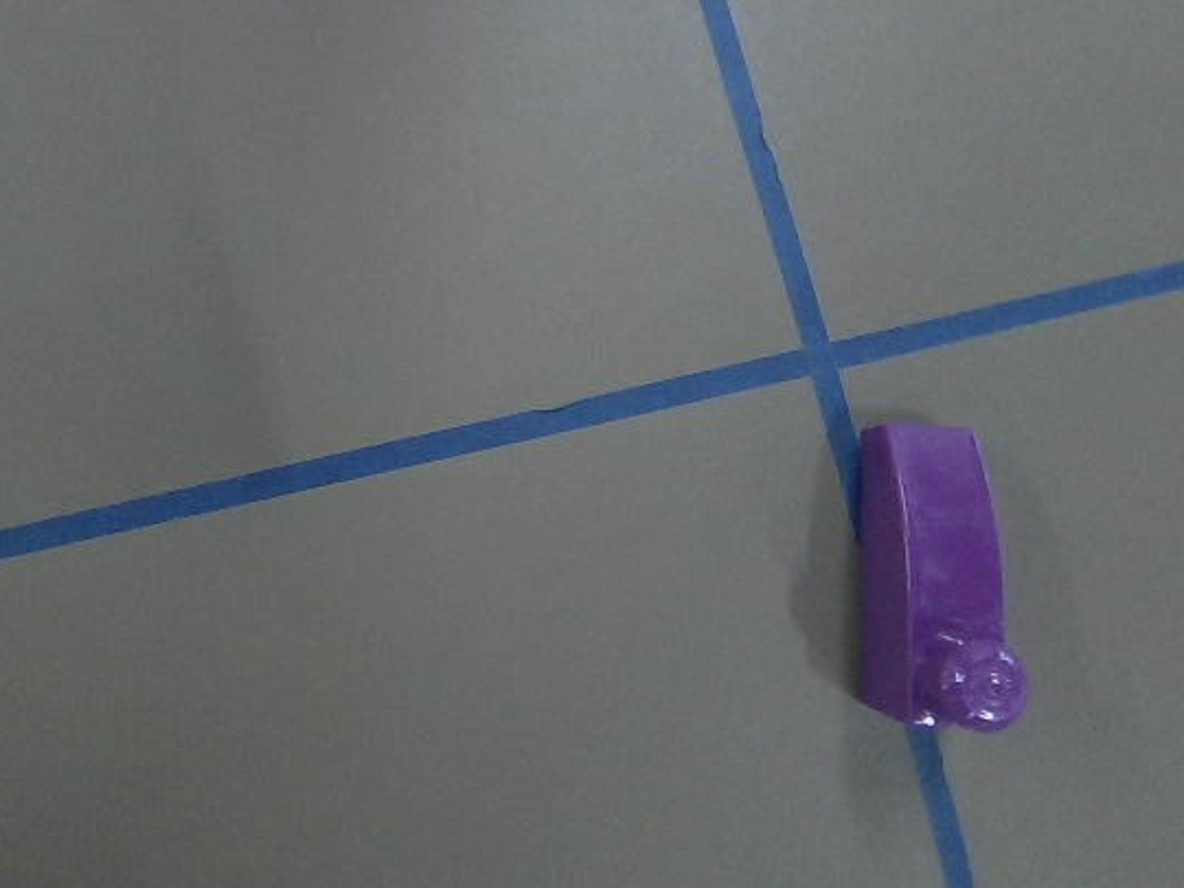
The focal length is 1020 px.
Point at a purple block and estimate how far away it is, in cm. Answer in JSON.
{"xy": [937, 658], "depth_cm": 30.9}
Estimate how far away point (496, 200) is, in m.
0.368
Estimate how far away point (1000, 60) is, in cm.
37.8
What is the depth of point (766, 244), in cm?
36.8
